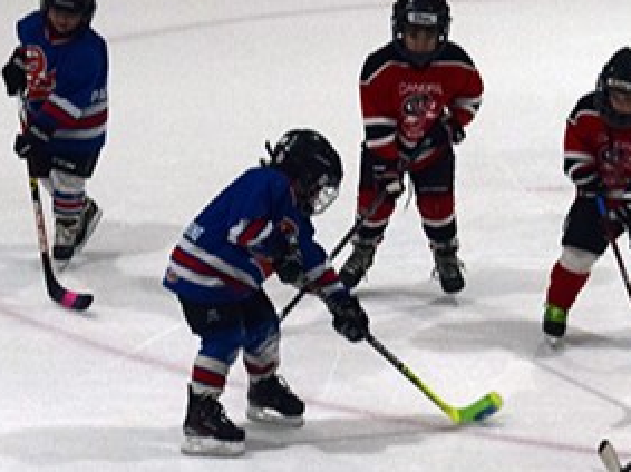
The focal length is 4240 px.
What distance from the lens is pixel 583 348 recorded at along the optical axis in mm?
11613

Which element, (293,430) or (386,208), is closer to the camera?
(293,430)

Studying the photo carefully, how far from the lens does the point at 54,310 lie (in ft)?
39.2

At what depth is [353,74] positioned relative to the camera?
1652 centimetres

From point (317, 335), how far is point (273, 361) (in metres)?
1.33

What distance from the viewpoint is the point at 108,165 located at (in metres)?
14.4

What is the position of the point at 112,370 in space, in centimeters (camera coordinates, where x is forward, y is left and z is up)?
(1110, 53, -35)

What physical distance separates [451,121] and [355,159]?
242cm

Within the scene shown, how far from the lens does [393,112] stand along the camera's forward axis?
12076 mm

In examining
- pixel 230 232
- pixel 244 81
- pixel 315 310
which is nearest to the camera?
pixel 230 232

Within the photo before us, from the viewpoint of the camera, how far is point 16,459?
9.99m

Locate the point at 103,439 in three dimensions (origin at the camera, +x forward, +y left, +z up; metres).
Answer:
(10.23, 0.51, -0.49)

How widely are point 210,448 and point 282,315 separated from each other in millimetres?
997

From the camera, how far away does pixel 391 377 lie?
11112mm

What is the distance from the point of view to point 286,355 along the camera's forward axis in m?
11.4

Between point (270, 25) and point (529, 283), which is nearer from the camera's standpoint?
point (529, 283)

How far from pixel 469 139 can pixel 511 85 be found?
4.36 ft

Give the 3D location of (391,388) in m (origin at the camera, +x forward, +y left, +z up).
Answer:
(10.97, -0.20, -0.40)

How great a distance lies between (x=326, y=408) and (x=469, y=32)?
291 inches

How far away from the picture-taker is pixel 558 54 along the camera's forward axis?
1739 cm

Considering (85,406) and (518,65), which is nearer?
(85,406)

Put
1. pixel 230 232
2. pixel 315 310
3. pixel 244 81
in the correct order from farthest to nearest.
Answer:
pixel 244 81
pixel 315 310
pixel 230 232

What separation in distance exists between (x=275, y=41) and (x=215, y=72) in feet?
3.11
